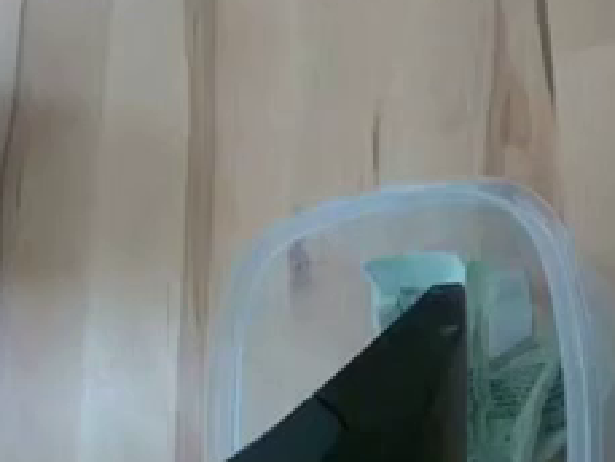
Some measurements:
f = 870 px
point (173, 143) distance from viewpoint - 30 cm
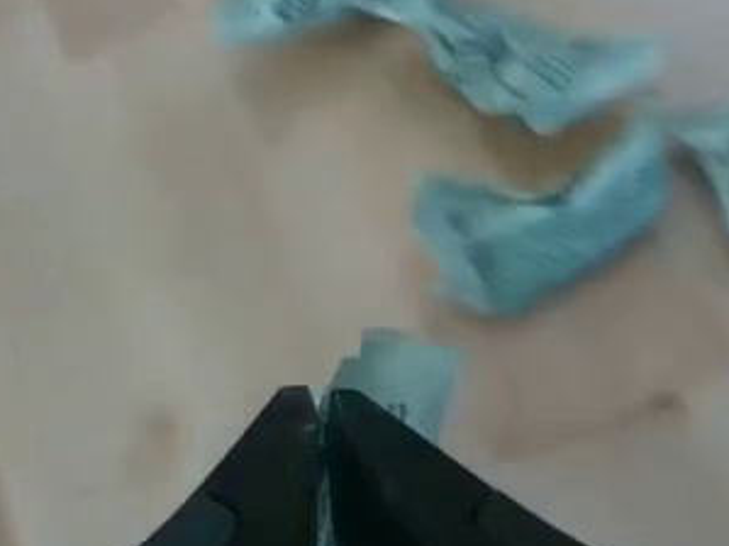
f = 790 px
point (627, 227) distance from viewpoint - 14 cm
